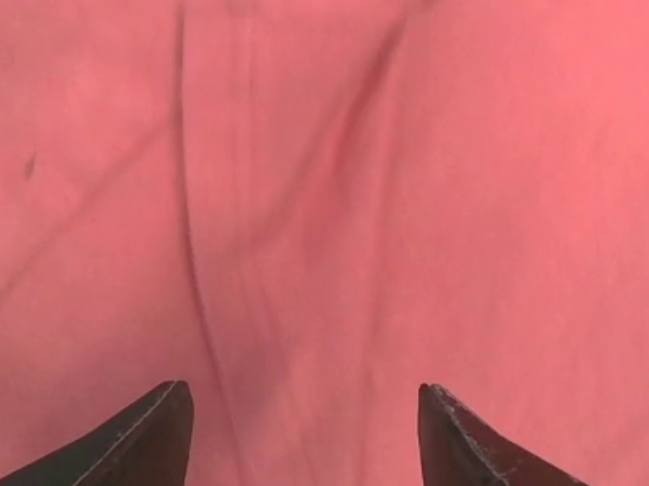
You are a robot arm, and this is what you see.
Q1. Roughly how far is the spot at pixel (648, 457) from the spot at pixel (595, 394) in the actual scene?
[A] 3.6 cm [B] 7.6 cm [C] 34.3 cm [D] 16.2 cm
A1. A

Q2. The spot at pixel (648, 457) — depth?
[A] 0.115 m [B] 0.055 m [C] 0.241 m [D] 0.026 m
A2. C

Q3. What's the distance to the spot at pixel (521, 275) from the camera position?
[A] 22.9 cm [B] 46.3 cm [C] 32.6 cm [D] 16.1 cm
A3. A

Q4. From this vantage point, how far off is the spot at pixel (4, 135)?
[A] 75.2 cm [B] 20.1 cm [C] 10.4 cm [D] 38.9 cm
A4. B

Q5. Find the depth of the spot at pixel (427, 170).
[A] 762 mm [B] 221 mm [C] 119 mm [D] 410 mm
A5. B

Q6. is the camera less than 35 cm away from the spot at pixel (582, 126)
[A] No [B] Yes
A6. B

